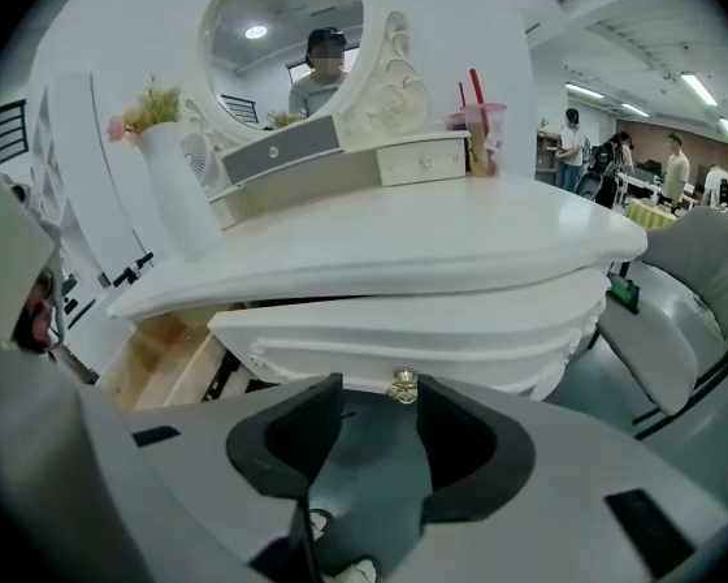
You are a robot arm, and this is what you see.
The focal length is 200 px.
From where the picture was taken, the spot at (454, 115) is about 32.9 cm away.
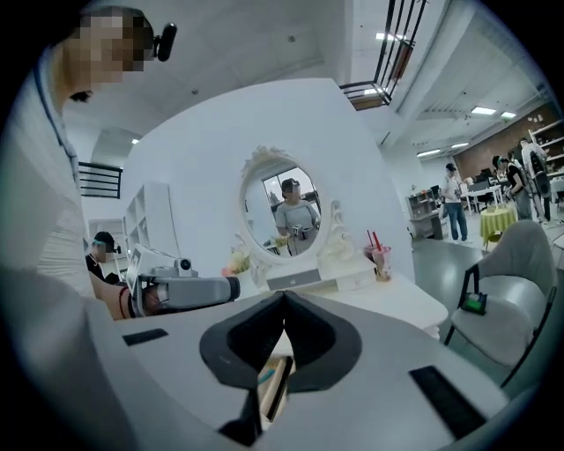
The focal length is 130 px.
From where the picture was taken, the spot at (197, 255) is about 94.6 cm away.
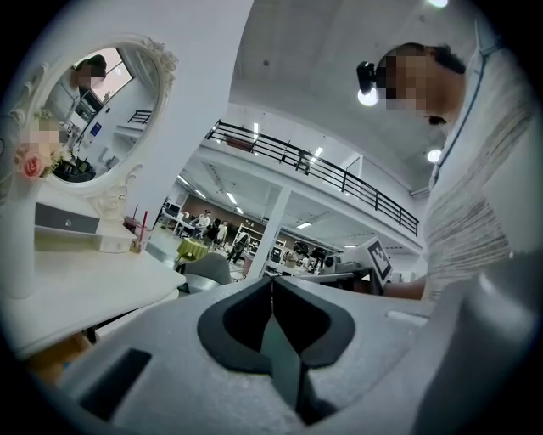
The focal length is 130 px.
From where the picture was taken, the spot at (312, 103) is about 296.4 cm away.
